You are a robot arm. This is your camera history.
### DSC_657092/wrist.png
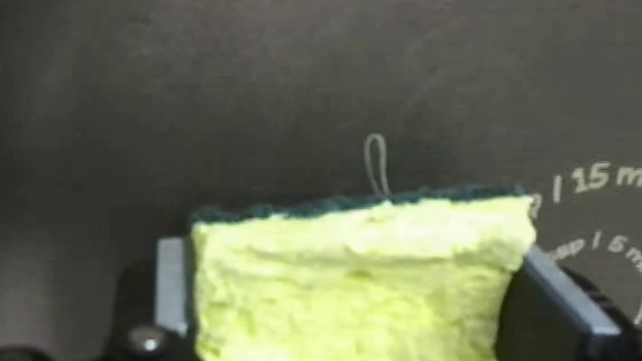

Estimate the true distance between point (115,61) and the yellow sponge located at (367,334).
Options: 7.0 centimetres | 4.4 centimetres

7.0 centimetres

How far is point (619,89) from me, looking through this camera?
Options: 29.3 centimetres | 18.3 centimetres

18.3 centimetres

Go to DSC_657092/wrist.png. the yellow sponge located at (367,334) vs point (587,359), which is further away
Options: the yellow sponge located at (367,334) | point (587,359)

the yellow sponge located at (367,334)

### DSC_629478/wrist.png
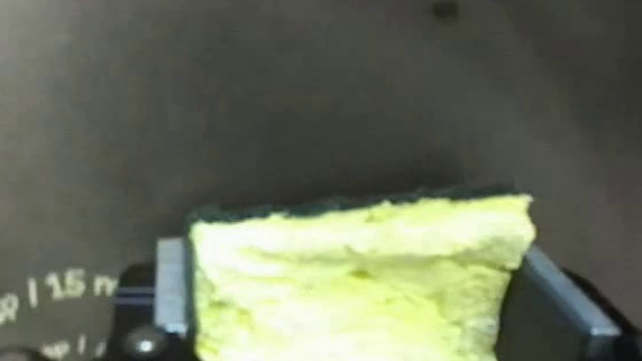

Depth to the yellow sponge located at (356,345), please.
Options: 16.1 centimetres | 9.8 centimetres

16.1 centimetres

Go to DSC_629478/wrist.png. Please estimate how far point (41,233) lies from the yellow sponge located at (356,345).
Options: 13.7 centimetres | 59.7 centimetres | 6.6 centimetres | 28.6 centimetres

6.6 centimetres

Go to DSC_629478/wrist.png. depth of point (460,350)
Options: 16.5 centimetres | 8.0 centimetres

16.5 centimetres

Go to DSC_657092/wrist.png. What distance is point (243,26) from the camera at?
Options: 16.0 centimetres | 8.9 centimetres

16.0 centimetres

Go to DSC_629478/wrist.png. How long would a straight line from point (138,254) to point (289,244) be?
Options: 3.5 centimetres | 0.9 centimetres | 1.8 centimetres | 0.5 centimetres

3.5 centimetres

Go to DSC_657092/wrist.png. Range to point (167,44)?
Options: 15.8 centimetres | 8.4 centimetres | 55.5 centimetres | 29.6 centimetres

15.8 centimetres

